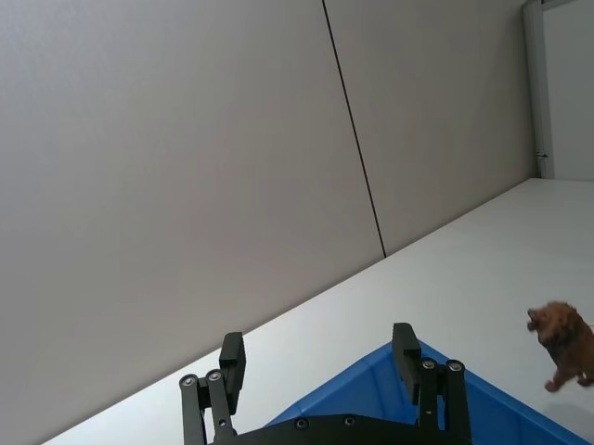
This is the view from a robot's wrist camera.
**From the camera's point of view, which is nearer: the reddish-brown doll at 563,341 or pixel 323,231?**
the reddish-brown doll at 563,341

**what is distance between pixel 17,297 and pixel 367,130**
21.1 inches

**checking depth order, pixel 367,130 or pixel 17,297 nearer the camera?**
pixel 17,297

**How far back from the lens is pixel 478,350?**
15.6 inches

